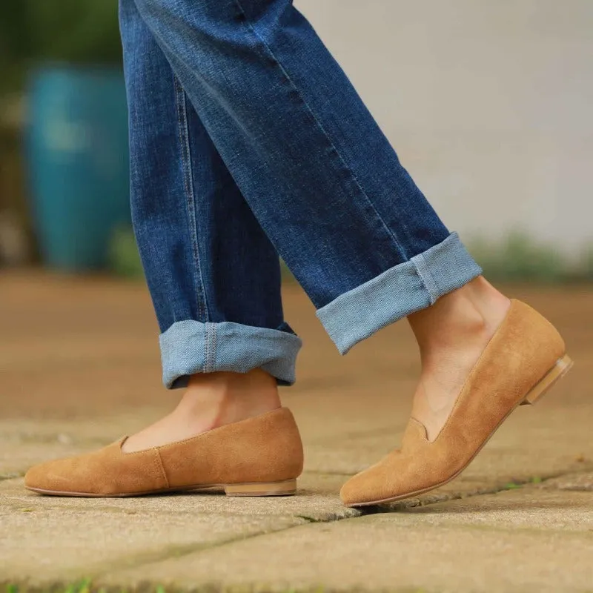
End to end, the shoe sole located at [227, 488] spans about 25 centimeters.
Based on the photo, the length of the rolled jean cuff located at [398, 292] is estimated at 13 centimeters.
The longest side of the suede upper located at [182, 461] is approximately 26 centimeters.
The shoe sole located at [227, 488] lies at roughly 164 centimeters from the camera.
